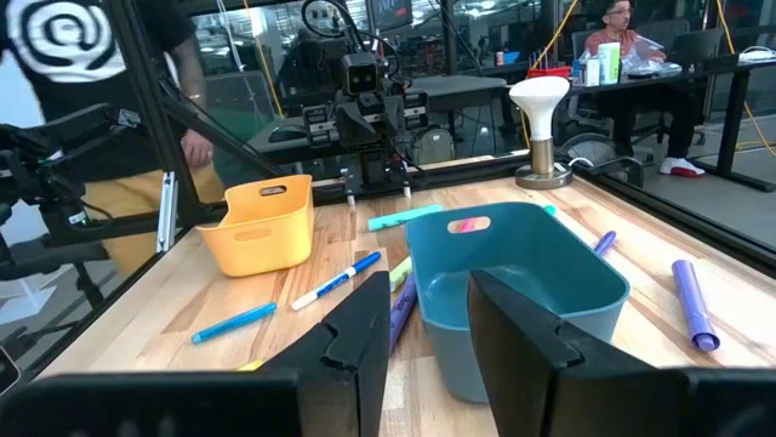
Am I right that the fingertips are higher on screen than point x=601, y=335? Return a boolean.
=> true
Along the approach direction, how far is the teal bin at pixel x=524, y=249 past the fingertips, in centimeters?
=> 28.4
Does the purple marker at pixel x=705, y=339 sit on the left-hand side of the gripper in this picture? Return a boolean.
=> false
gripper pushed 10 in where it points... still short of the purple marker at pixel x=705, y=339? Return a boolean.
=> false
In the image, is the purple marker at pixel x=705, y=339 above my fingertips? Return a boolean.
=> false
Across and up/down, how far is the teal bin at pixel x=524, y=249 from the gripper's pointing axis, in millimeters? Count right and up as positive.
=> (125, -121)
